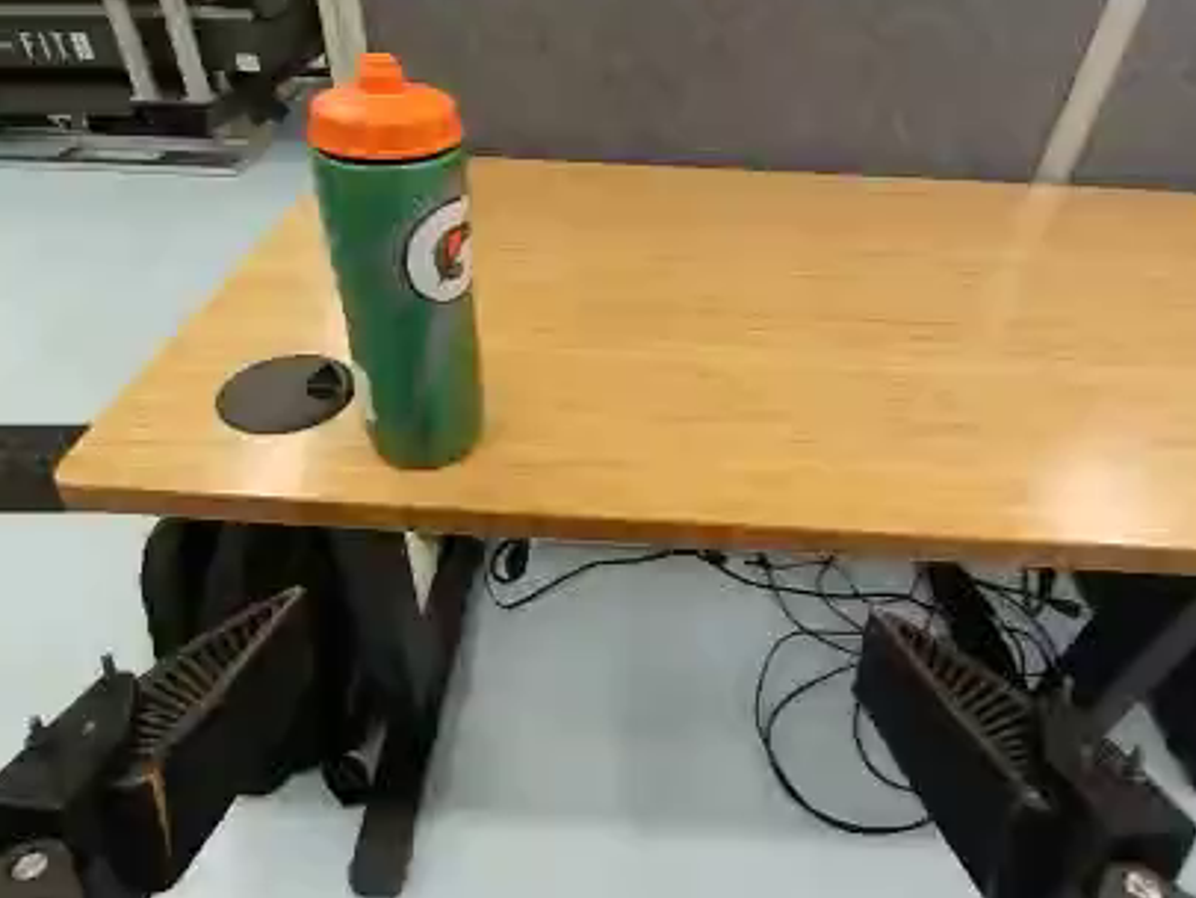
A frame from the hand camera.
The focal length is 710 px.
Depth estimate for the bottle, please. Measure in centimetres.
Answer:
32.7 cm
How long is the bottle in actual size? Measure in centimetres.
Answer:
20.6 cm
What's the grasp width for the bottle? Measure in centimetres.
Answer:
6.6 cm
